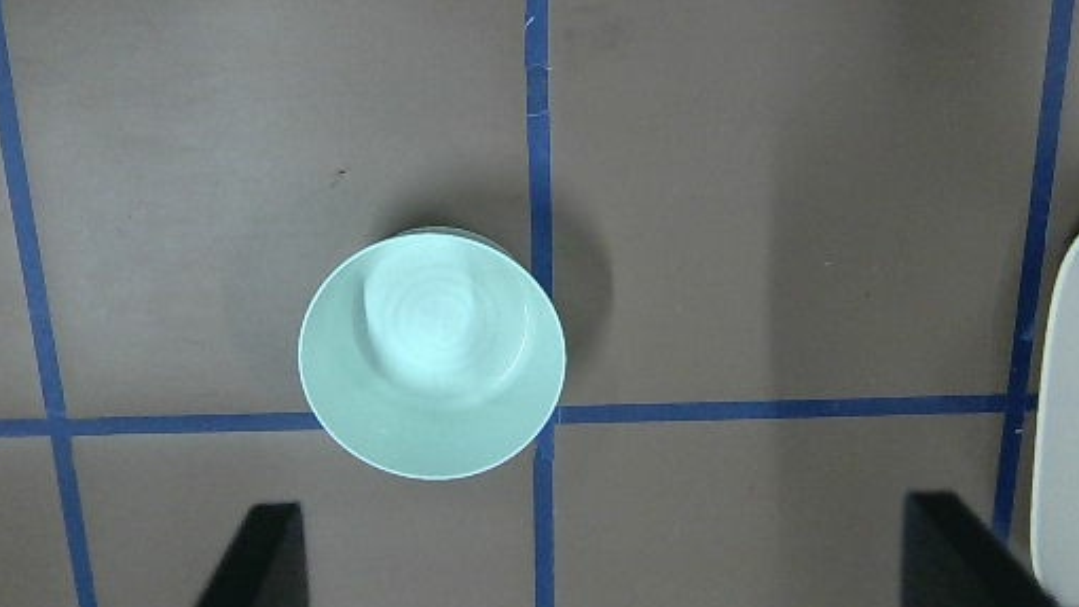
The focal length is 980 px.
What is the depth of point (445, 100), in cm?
45.0
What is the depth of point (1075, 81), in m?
0.448
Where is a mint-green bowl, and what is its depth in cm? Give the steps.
Pixel: (432, 356)
Edge pixels: (341, 265), (522, 446)
Apparent span = √((522 − 341)² + (446 − 265)²) = 256 px
Real span ≈ 11.8 cm
Depth = focal length × real span / apparent span = 980 × 11.8 / 256 = 45.2 cm
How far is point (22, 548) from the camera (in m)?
0.511
